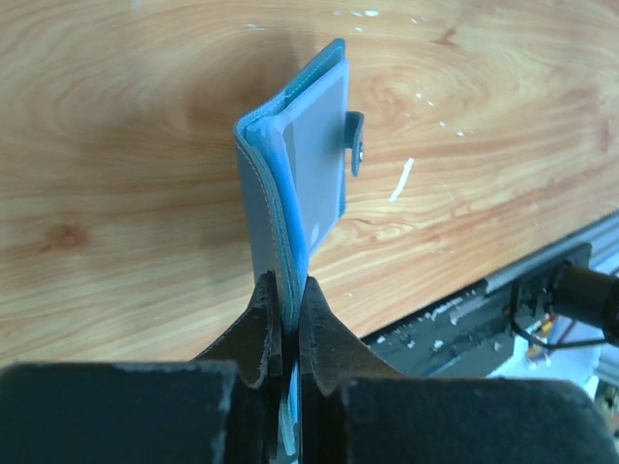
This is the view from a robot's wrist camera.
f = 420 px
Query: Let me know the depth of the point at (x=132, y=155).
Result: 17.4 cm
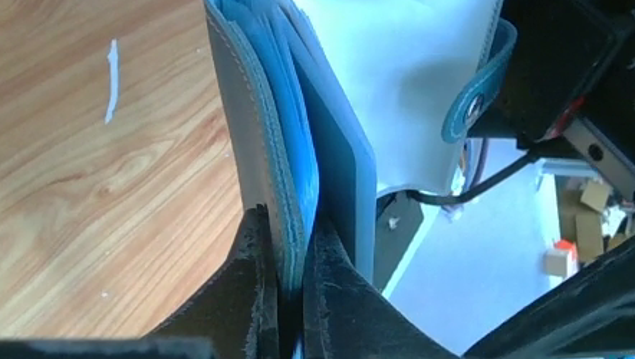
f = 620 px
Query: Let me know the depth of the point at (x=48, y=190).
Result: 22.5 cm
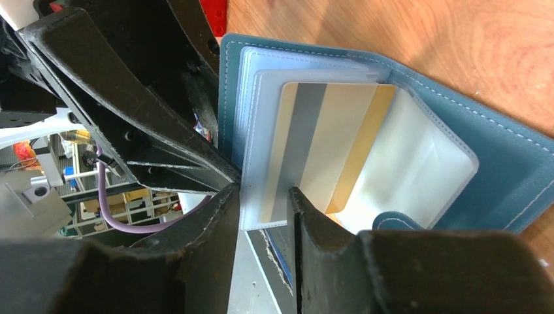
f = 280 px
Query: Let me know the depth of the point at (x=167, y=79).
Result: 16.3 cm
